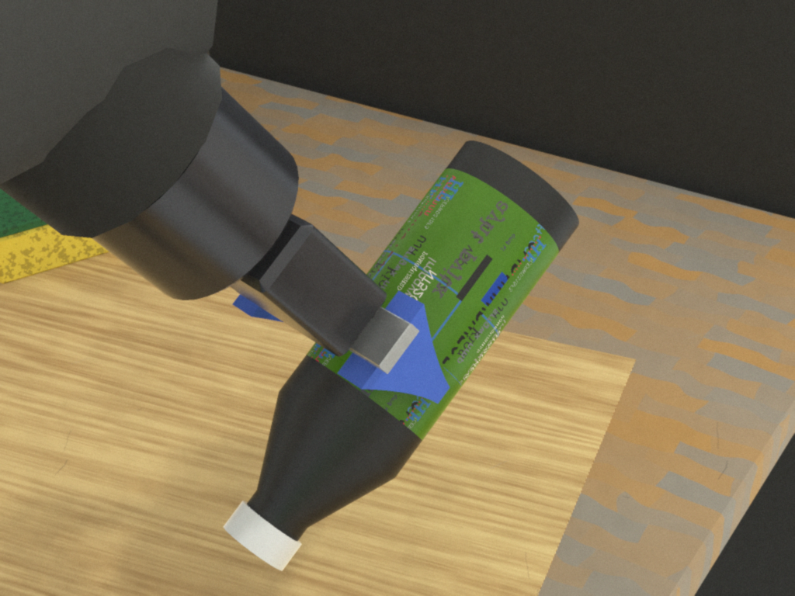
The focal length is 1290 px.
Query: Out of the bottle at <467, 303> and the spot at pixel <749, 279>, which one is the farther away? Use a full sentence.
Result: Of the bottle at <467, 303> and the spot at pixel <749, 279>, the camera is farther from the spot at pixel <749, 279>.
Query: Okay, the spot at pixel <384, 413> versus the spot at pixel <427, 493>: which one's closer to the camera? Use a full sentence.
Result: Between the spot at pixel <384, 413> and the spot at pixel <427, 493>, the one closer to the camera is the spot at pixel <384, 413>.
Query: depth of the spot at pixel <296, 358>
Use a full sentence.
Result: Relative to the camera, the spot at pixel <296, 358> sits at a depth of 0.733 m.
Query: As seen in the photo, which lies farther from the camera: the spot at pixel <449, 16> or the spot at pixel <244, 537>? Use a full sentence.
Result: Between the spot at pixel <244, 537> and the spot at pixel <449, 16>, the one that lies farther from the camera is the spot at pixel <449, 16>.
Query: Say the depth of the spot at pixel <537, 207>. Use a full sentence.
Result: The camera depth at the spot at pixel <537, 207> is 0.521 m.
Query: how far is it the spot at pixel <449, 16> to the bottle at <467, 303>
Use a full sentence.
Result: The bottle at <467, 303> lies at a distance from the spot at pixel <449, 16> of about 0.505 m.
